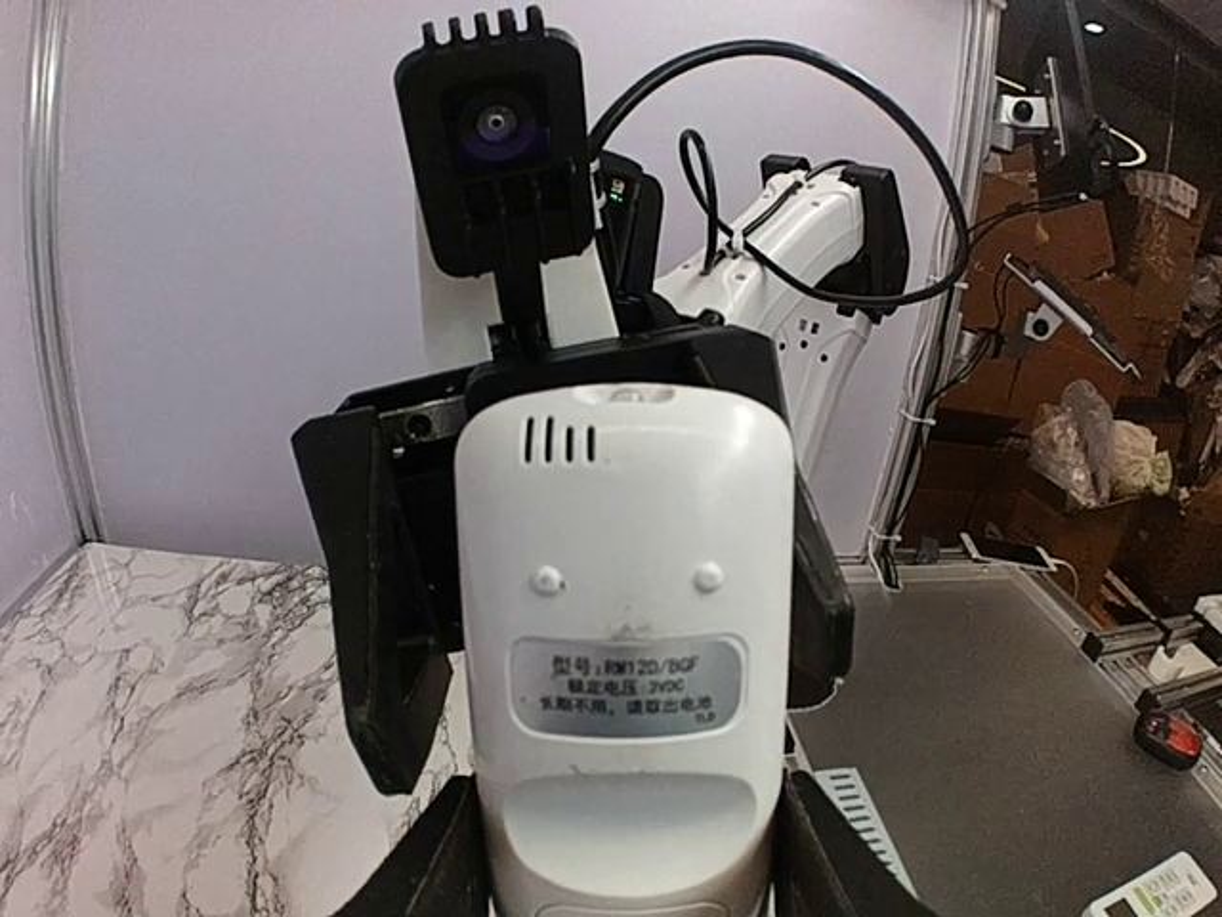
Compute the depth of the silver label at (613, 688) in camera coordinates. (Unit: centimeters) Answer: 7.4 centimeters
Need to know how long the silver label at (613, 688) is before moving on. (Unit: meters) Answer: 0.028 meters
